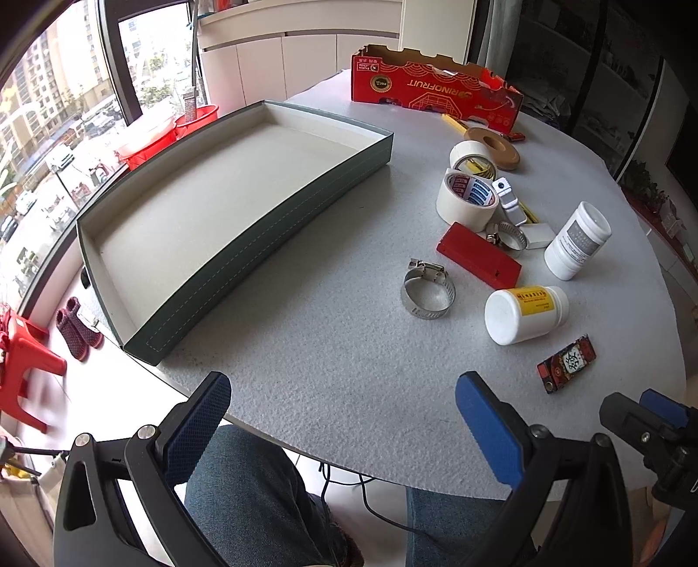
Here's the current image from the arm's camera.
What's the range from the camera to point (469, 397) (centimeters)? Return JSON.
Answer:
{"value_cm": 9.2}
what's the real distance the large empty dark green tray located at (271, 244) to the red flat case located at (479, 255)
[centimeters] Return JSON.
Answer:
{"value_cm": 15.3}
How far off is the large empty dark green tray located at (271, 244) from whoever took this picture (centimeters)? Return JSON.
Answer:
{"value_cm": 18.1}
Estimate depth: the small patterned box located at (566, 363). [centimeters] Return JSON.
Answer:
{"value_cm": 13.7}
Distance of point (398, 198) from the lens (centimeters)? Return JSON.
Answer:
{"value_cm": 22.7}
